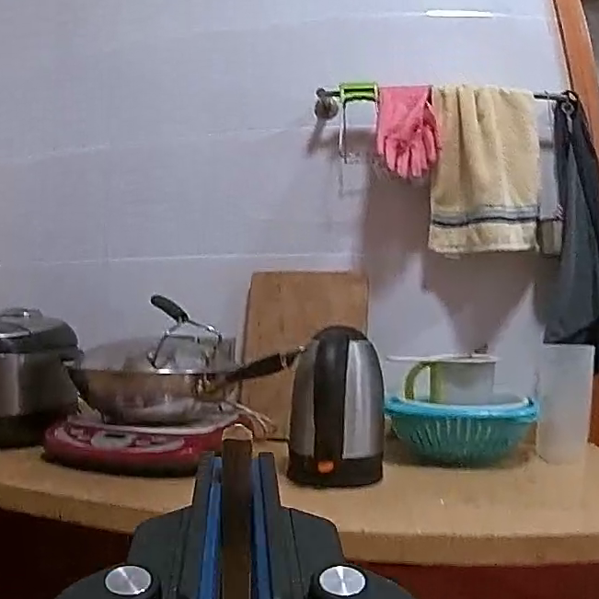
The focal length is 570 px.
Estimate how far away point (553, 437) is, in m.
0.90
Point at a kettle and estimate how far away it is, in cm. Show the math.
Pixel: (336, 432)
Edges: (291, 405), (382, 407)
Size in the image = √((382 - 291)² + (407 - 405)²) = 91 px
True size ≈ 13.5 cm
Depth = focal length · true size / size in the image = 570 · 13.5 / 91 = 84.6 cm
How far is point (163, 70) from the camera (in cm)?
133.2
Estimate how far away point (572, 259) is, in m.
0.97
